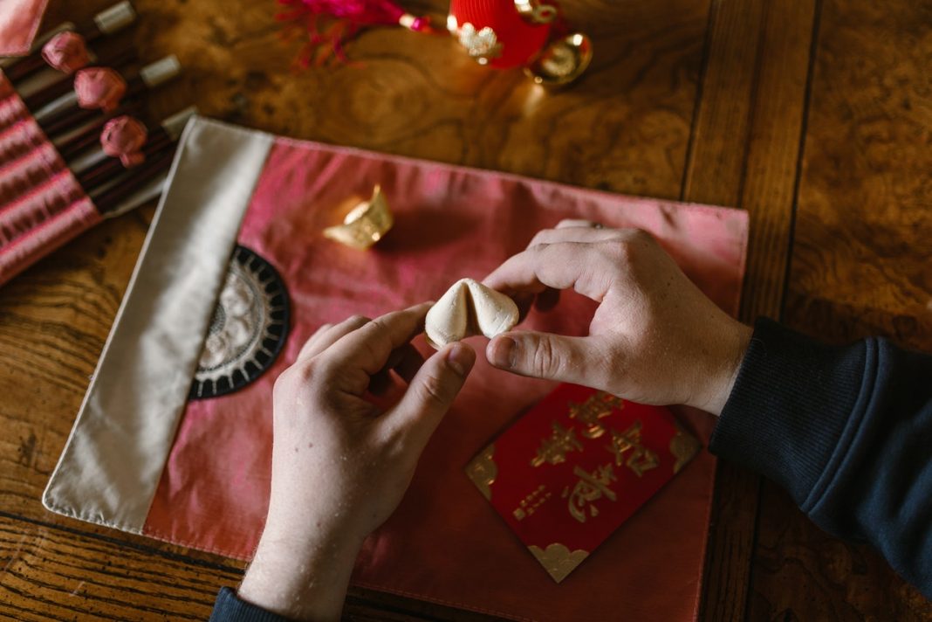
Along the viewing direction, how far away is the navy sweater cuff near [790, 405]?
Roughly 52.8 centimetres.
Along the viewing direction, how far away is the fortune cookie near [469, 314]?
Roughly 55.6 centimetres.
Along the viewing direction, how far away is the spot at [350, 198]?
Roughly 65.2 centimetres.
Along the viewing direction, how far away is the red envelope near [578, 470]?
Roughly 59.0 centimetres.
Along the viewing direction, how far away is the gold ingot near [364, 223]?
Roughly 62.0 centimetres.
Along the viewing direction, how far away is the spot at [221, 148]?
Roughly 66.3 centimetres.
